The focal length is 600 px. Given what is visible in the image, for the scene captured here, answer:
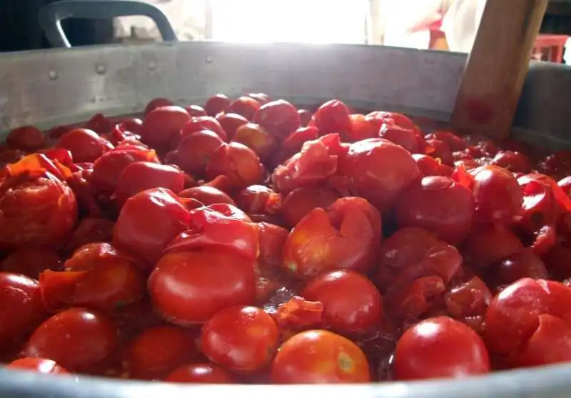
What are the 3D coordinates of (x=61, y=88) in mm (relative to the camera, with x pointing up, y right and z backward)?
(212, -430, -1154)

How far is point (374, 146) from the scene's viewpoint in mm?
659

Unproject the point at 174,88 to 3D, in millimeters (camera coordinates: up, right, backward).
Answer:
(241, -242, -1312)

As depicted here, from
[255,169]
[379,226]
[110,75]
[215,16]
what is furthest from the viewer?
[215,16]

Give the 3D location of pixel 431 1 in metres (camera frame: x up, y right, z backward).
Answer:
(0.92, 0.68, -2.82)

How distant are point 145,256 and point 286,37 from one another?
291cm

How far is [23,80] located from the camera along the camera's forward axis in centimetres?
108

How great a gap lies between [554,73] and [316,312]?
2.84 ft

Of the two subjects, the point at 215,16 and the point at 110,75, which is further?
the point at 215,16

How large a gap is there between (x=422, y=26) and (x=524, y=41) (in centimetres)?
176

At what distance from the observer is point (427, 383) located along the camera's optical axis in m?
0.26

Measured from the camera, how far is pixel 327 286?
53 centimetres

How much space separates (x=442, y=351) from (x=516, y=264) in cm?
23

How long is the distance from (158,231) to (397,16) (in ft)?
8.54

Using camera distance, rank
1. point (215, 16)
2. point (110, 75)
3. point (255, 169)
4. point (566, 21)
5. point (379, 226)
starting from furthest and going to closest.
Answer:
point (215, 16) → point (566, 21) → point (110, 75) → point (255, 169) → point (379, 226)

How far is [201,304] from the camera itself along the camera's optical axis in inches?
19.9

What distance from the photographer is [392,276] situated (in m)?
0.59

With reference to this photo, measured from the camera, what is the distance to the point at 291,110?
93cm

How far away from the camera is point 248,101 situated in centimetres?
106

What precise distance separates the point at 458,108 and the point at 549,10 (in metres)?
0.57

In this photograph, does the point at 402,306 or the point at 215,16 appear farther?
the point at 215,16

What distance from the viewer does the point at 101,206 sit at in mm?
730

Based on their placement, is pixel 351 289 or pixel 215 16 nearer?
pixel 351 289
